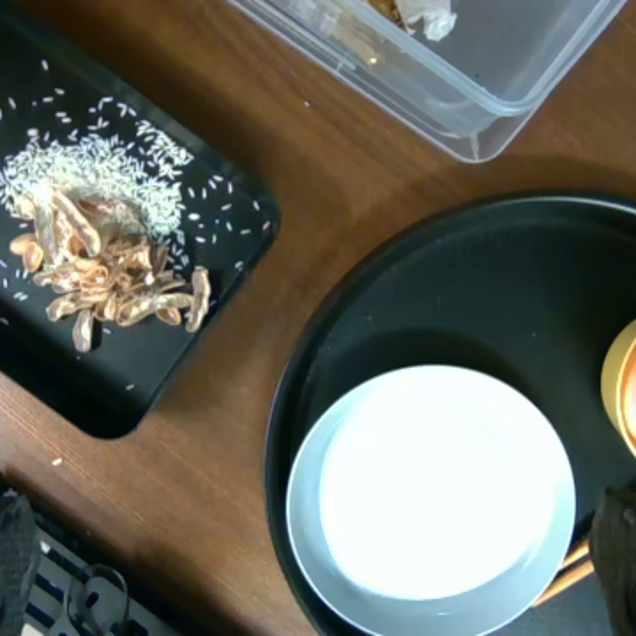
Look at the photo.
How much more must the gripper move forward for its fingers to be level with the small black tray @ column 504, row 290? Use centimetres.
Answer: 28.1 cm
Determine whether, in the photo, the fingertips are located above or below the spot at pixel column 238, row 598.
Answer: above
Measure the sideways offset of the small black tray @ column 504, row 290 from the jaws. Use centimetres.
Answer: 12.2 cm right
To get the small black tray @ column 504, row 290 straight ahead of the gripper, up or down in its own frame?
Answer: down
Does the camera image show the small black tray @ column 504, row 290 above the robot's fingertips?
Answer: yes
